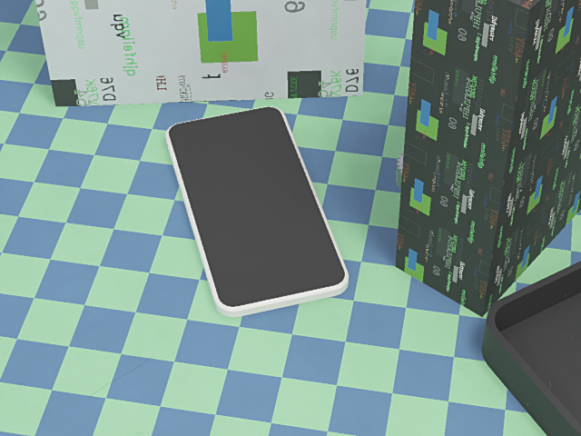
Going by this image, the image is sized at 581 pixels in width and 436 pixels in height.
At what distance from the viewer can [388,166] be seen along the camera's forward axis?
2.617 feet

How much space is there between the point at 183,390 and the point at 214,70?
232 millimetres

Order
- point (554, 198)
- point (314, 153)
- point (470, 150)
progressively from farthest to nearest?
1. point (314, 153)
2. point (554, 198)
3. point (470, 150)

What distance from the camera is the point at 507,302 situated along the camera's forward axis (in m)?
0.688

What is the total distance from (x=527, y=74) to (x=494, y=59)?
1.8cm

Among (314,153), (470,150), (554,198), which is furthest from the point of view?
(314,153)

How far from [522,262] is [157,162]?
23.5 cm

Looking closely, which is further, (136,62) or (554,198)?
(136,62)

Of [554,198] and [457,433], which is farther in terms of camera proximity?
[554,198]

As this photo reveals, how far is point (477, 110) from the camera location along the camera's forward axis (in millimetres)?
619

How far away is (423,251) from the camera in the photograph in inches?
28.08

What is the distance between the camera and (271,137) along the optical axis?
0.805 m

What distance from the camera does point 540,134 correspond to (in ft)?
2.128

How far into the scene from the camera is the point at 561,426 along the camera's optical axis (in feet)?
2.108

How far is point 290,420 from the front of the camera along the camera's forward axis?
66.9 cm

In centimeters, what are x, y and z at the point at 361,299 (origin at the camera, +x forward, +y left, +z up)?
(72.4, -4.0, -4.6)

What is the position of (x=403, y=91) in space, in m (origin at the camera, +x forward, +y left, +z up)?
(0.847, -0.074, 0.083)

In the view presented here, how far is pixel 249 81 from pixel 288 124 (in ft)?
0.135

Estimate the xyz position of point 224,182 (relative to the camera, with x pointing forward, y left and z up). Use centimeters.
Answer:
(77.8, 4.0, 2.2)

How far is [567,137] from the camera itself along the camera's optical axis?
26.99 inches

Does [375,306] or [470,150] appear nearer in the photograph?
[470,150]

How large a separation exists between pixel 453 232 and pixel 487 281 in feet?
0.107

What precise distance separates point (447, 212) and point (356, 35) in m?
0.174
